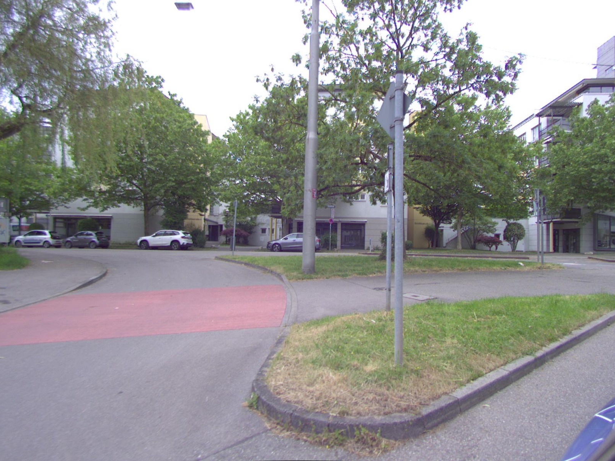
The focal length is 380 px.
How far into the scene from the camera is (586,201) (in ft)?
119

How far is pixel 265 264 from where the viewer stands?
14986 mm

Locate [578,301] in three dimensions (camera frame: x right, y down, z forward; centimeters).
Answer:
(486, 123, 695)

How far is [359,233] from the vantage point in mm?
38639

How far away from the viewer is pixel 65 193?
116 feet

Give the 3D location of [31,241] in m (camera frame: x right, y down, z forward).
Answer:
(-23.88, 0.90, 32.64)

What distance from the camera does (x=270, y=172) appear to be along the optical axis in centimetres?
2840

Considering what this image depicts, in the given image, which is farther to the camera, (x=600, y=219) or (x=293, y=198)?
(x=600, y=219)

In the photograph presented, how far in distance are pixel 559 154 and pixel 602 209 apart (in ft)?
19.8

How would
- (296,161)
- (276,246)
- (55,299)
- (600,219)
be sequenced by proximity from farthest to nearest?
1. (600,219)
2. (276,246)
3. (296,161)
4. (55,299)

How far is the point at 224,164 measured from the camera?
31301 mm

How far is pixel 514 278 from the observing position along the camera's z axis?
1113 centimetres

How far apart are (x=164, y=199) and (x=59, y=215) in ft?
50.1

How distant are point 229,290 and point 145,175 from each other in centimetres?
2426

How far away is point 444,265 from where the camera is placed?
13500 millimetres

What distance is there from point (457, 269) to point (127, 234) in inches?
1461

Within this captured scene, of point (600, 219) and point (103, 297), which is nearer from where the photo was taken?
point (103, 297)

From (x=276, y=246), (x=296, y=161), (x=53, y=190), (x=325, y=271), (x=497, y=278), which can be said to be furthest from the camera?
(x=53, y=190)

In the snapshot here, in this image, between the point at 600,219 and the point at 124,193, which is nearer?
the point at 124,193

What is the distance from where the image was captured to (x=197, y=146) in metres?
31.1

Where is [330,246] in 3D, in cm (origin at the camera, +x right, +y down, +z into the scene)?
(193, 133, 3259)

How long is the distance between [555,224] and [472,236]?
351 inches

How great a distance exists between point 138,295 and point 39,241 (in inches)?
1215
